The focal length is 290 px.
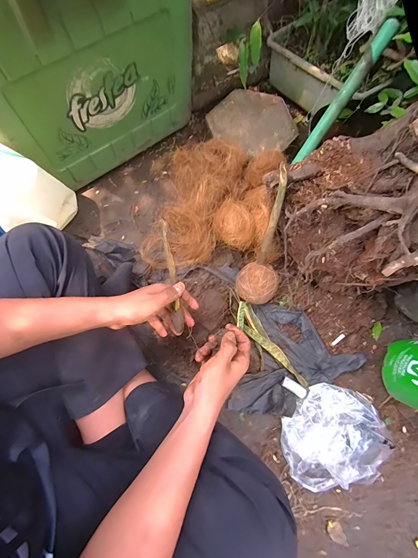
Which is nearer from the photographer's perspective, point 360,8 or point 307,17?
point 360,8

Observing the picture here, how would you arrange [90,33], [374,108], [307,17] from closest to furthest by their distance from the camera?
[90,33]
[374,108]
[307,17]

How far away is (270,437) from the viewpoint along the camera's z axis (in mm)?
583

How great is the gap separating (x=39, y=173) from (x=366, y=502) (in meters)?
0.876

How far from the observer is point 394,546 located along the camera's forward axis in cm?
55.8

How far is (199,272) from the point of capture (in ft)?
2.126

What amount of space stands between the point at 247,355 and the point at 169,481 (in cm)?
18.8

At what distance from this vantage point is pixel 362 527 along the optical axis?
56.0 centimetres

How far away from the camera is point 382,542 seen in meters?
0.559

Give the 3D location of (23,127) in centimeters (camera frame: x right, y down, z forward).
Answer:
(-31.8, -25.9, 49.5)

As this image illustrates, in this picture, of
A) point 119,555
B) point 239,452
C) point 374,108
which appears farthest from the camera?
point 374,108

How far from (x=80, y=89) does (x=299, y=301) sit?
0.582 metres

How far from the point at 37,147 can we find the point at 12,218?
168 mm

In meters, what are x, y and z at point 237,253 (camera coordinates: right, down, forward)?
(0.065, -0.059, 0.669)

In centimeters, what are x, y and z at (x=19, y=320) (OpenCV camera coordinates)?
(-23.8, 5.2, 36.4)

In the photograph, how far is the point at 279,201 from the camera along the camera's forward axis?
0.491 metres

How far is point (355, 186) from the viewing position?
43.3cm

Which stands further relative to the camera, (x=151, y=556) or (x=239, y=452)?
(x=239, y=452)

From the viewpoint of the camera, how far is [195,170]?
23.70 inches

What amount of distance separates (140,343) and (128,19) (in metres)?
0.577

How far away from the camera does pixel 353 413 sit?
23.09 inches

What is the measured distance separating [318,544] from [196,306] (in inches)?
20.41

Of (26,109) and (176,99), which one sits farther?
(176,99)
